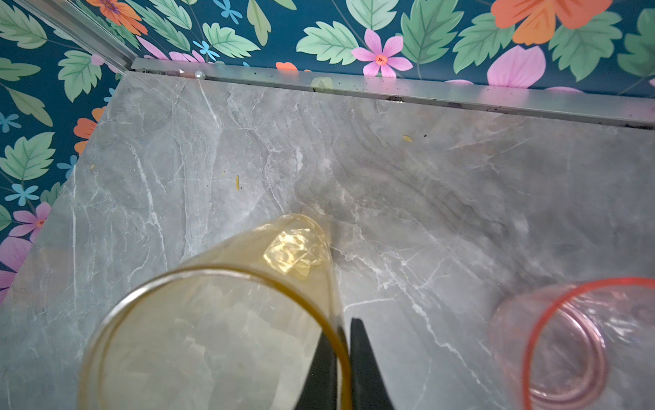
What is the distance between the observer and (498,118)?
0.642 feet

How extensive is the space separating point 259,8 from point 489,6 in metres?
0.211

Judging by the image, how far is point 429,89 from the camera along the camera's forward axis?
0.792 feet

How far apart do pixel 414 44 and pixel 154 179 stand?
1.112 feet

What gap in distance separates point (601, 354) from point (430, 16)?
0.834 ft

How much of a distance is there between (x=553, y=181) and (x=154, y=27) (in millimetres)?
495

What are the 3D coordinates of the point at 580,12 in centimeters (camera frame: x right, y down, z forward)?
(17.1, -12.2, 14.6)

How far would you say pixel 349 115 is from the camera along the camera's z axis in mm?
246

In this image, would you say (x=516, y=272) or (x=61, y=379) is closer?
(x=516, y=272)

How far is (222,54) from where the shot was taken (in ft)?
1.099

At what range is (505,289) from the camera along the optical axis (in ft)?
0.552

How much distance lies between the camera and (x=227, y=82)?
31.9 cm

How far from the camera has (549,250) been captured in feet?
0.539

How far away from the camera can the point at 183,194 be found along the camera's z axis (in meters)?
0.297

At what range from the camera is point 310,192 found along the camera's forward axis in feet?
0.787

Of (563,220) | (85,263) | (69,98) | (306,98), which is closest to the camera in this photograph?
(563,220)

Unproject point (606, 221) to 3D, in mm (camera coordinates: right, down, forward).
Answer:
(197, 11, 157)

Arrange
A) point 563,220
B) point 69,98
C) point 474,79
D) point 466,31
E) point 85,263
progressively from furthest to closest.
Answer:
point 69,98 → point 85,263 → point 474,79 → point 466,31 → point 563,220

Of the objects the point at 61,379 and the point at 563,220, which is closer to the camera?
the point at 563,220

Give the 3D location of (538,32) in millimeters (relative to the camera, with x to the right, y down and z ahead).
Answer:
(159, -122, 167)

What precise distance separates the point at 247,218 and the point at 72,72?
0.432 m

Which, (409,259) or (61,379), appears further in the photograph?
(61,379)

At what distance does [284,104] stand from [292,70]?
0.209 feet
